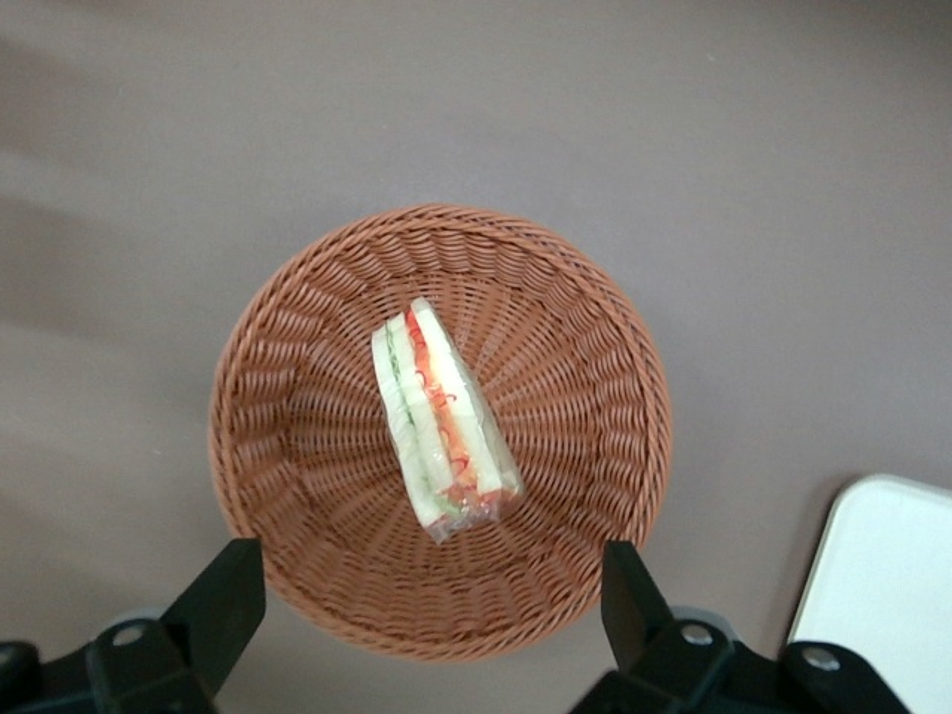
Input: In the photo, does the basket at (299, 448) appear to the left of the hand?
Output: yes
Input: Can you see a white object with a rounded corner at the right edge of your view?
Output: Yes
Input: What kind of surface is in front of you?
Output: A plain grey surface
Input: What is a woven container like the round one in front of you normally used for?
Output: Holding or serving food
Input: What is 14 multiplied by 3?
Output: 42
